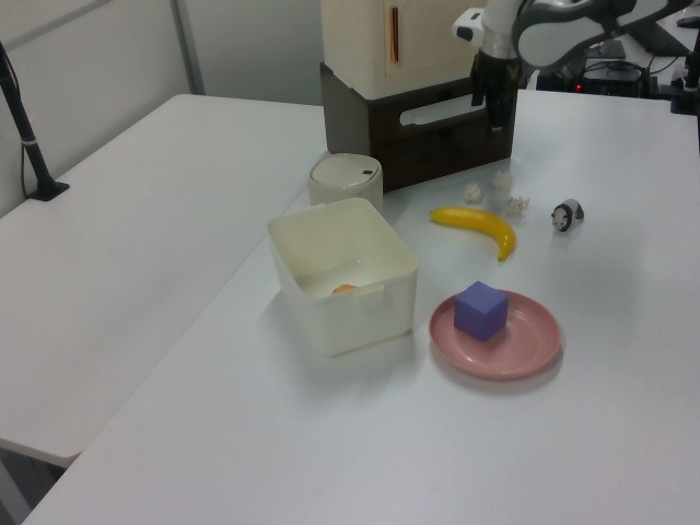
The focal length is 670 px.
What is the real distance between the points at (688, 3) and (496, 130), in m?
0.415
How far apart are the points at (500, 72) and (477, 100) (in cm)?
15.0
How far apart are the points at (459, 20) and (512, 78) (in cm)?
13.7
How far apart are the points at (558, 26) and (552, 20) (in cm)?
1.3
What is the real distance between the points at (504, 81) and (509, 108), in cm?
4.8
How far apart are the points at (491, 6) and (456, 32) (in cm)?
8.9
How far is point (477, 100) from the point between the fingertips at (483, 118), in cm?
4.4
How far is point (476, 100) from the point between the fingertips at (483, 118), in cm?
4.4
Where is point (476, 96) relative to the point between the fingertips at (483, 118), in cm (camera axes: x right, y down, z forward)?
-1.3, -4.4, 0.9
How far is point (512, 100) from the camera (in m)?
1.175
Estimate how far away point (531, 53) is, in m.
0.992
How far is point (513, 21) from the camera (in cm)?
107.4
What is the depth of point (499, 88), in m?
1.184
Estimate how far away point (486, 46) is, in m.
1.128
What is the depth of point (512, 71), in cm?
116.3
